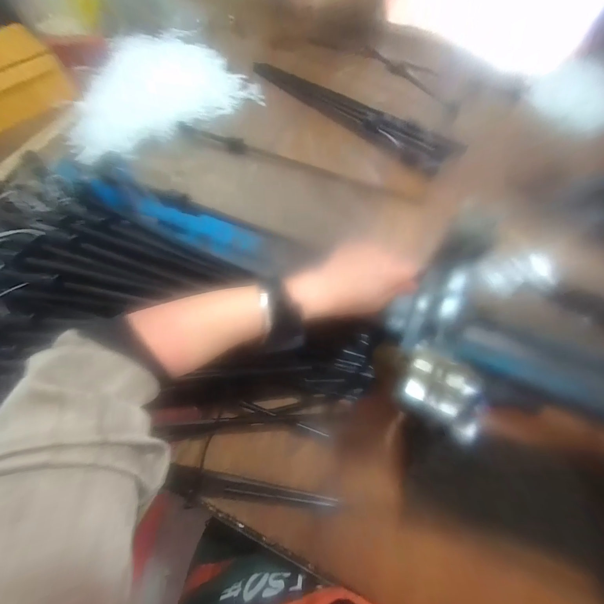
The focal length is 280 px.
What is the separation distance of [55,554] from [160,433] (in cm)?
20.3

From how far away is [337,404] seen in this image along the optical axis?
0.423 metres

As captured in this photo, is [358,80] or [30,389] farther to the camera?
[358,80]

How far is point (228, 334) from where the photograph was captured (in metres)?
0.252

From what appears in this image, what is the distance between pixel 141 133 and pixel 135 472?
754 mm

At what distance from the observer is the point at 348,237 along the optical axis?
592mm

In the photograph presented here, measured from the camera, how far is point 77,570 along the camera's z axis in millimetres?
122

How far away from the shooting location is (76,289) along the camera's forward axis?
0.390 m

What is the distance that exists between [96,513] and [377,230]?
57.1cm

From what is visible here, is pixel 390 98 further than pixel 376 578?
Yes

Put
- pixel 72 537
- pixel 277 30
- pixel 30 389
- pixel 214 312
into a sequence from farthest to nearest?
pixel 277 30, pixel 214 312, pixel 30 389, pixel 72 537

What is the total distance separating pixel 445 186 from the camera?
59.9 cm

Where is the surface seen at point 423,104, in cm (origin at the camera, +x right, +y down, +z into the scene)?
(31.6, -51.5, 73.1)

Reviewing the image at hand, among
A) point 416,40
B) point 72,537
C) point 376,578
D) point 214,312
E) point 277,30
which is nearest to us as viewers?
point 72,537

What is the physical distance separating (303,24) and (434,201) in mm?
598

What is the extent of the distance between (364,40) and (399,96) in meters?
0.160

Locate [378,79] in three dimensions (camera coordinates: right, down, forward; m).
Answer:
(0.208, -0.602, 0.761)

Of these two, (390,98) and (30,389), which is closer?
(30,389)

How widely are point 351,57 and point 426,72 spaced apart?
20.6 centimetres

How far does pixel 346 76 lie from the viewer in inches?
30.78

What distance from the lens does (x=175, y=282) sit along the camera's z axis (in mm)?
428

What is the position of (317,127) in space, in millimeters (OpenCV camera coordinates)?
(36, -412, 663)

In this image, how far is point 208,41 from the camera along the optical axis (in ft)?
2.635
